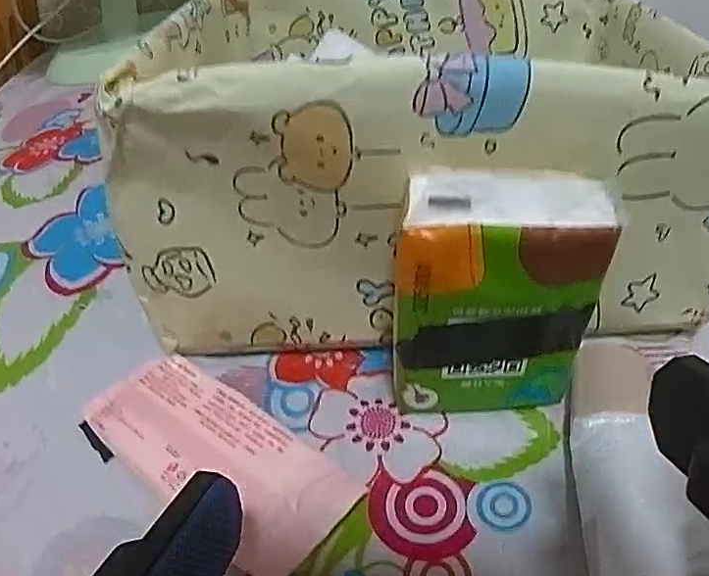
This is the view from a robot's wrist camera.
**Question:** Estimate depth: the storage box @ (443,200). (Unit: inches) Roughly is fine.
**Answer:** 5 inches

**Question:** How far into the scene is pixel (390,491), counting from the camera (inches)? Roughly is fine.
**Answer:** 6 inches

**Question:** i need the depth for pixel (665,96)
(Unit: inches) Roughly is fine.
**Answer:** 5 inches

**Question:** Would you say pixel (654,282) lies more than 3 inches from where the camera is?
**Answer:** yep

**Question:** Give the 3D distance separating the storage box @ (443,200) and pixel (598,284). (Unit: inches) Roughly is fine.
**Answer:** 2 inches

